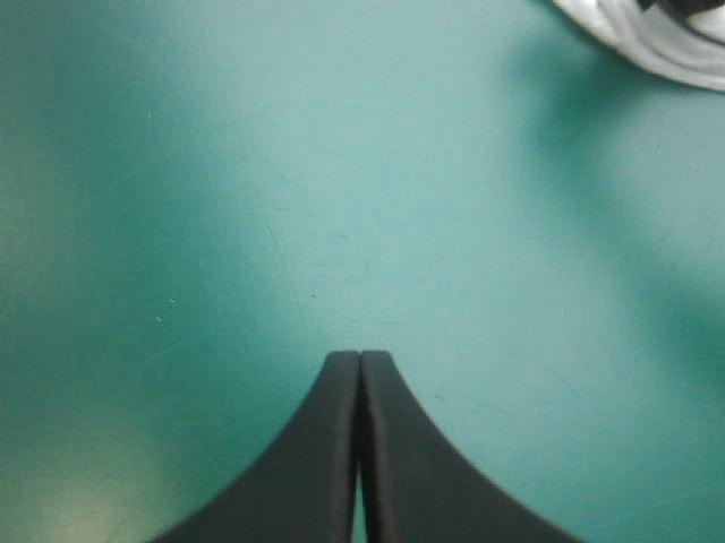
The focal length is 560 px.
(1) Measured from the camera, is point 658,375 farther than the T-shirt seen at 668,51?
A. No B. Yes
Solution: A
